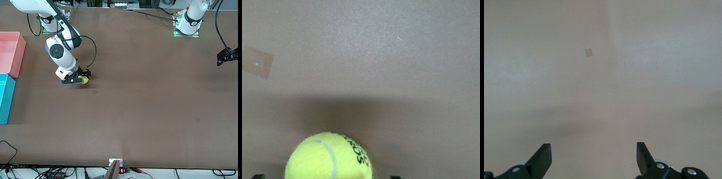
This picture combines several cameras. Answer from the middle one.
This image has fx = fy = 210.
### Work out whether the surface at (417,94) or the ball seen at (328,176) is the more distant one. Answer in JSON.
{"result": "surface at (417,94)"}

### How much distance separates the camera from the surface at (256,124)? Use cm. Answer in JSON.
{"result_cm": 19}

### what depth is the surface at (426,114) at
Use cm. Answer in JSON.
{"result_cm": 19}

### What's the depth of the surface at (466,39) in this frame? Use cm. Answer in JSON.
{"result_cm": 18}

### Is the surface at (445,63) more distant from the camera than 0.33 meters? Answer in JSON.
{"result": false}

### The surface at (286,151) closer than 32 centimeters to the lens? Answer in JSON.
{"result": true}

